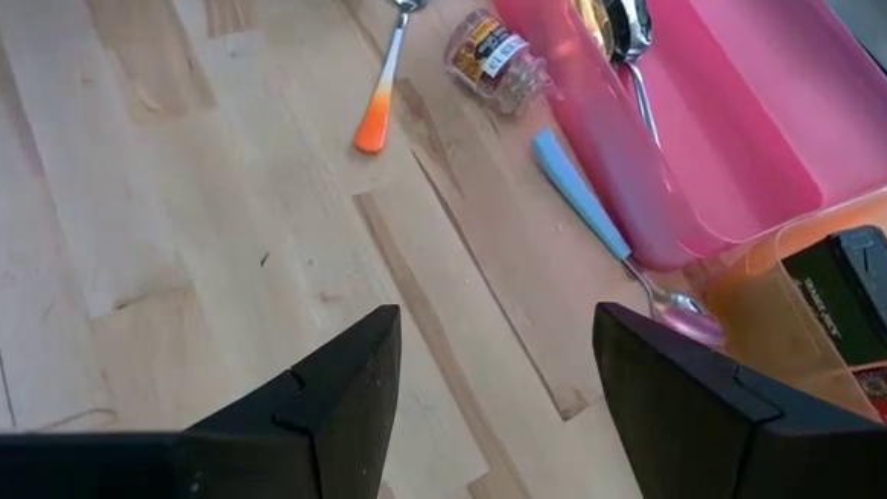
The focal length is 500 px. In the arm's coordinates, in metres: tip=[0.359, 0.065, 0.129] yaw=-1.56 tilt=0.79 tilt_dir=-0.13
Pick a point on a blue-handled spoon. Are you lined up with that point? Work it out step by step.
Blue-handled spoon: pixel (595, 212)
Spot straight below the gripper: (443, 405)
Error right in the picture ≈ 0.086 m
Error up in the picture ≈ 0.108 m
Picture right, in the arm's axes = (cos(yaw), sin(yaw)) = (cos(-1.56), sin(-1.56)) = (0.011, -1.000)
Picture up, in the arm's axes = (-sin(yaw), cos(yaw)) = (1.000, 0.011)
Move = error right · picture right + error up · picture up = 0.086 · (0.011, -1.000) + 0.108 · (1.000, 0.011) = (0.109, -0.085) m
Goal = tip + move = (0.359, 0.065) + (0.109, -0.085) = (0.468, -0.020) m
Length of the move = √(0.109² + (-0.085)²) = 0.138 m
Lined up (within 0.02 m)? 0.138 ≥ 0.02, so no
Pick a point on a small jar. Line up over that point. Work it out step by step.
Small jar: pixel (492, 50)
Spot straight below the gripper: (443, 405)
Error right in the picture ≈ 0.021 m
Error up in the picture ≈ 0.189 m
Picture right, in the arm's axes = (cos(yaw), sin(yaw)) = (cos(-1.56), sin(-1.56)) = (0.011, -1.000)
Picture up, in the arm's axes = (-sin(yaw), cos(yaw)) = (1.000, 0.011)
Move = error right · picture right + error up · picture up = 0.021 · (0.011, -1.000) + 0.189 · (1.000, 0.011) = (0.189, -0.019) m
Goal = tip + move = (0.359, 0.065) + (0.189, -0.019) = (0.548, 0.046) m
Length of the move = √(0.189² + (-0.019)²) = 0.190 m
Lined up before the move (within 0.02 m)? 0.190 ≥ 0.02, so no
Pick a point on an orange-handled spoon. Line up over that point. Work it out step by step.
Orange-handled spoon: pixel (384, 79)
Spot straight below the gripper: (443, 405)
Error right in the picture ≈ -0.040 m
Error up in the picture ≈ 0.188 m
Picture right, in the arm's axes = (cos(yaw), sin(yaw)) = (cos(-1.56), sin(-1.56)) = (0.011, -1.000)
Picture up, in the arm's axes = (-sin(yaw), cos(yaw)) = (1.000, 0.011)
Move = error right · picture right + error up · picture up = -0.040 · (0.011, -1.000) + 0.188 · (1.000, 0.011) = (0.188, 0.042) m
Goal = tip + move = (0.359, 0.065) + (0.188, 0.042) = (0.547, 0.107) m
Length of the move = √(0.188² + 0.042²) = 0.193 m
Lined up before the move (within 0.02 m)? 0.193 ≥ 0.02, so no
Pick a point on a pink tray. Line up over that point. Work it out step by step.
Pink tray: pixel (753, 128)
Spot straight below the gripper: (443, 405)
Error right in the picture ≈ 0.224 m
Error up in the picture ≈ 0.197 m
Picture right, in the arm's axes = (cos(yaw), sin(yaw)) = (cos(-1.56), sin(-1.56)) = (0.011, -1.000)
Picture up, in the arm's axes = (-sin(yaw), cos(yaw)) = (1.000, 0.011)
Move = error right · picture right + error up · picture up = 0.224 · (0.011, -1.000) + 0.197 · (1.000, 0.011) = (0.199, -0.222) m
Goal = tip + move = (0.359, 0.065) + (0.199, -0.222) = (0.558, -0.157) m
Length of the move = √(0.199² + (-0.222)²) = 0.298 m
Lined up before the move (within 0.02 m)? 0.298 ≥ 0.02, so no
